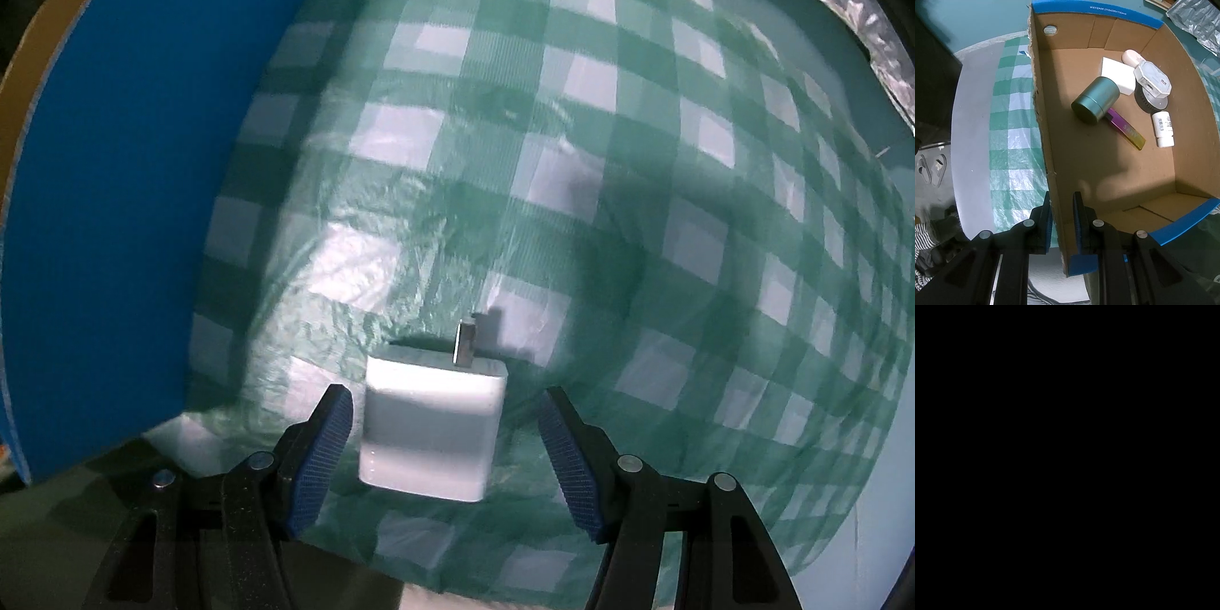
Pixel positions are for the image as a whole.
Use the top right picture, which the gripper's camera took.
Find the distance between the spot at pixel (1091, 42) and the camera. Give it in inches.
roughly 8.1 in
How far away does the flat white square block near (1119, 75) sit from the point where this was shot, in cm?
roughly 19.0 cm
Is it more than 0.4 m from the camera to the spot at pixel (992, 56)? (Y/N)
N
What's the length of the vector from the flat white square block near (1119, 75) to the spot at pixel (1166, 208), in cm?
roughly 20.8 cm
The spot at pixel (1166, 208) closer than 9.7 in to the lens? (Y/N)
Y
